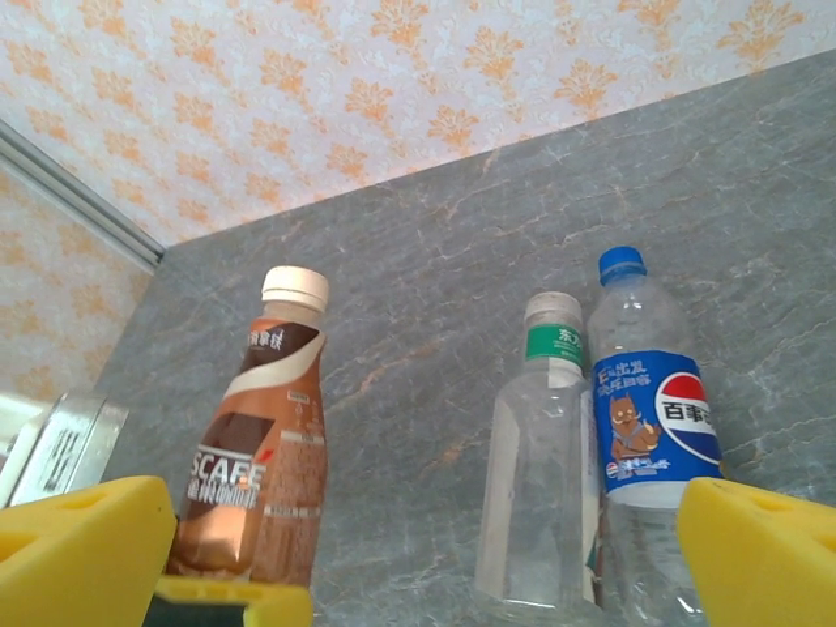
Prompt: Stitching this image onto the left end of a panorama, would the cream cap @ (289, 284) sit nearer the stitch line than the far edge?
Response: No.

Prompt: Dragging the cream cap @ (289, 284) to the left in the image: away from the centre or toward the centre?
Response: Away from the centre.

